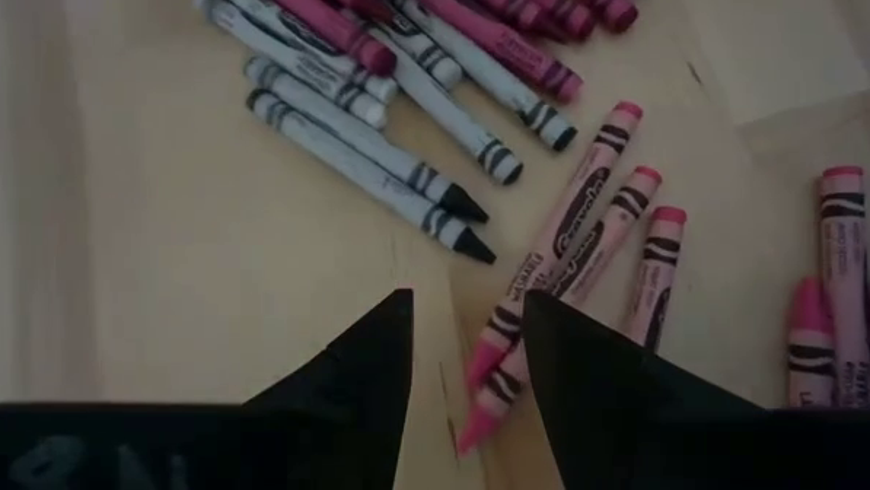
Operator: Drawing a vertical divider line midway between the pink crayon at pixel [500, 336] and the silvery-grey crayon at pixel [312, 134], which side of it is the silvery-grey crayon at pixel [312, 134] on, left or right?
Robot: left
Operator: Which would survive longer if the image were gradually cropped from the right: the pink crayon at pixel [500, 336] or the silvery-grey crayon at pixel [312, 134]?
Robot: the silvery-grey crayon
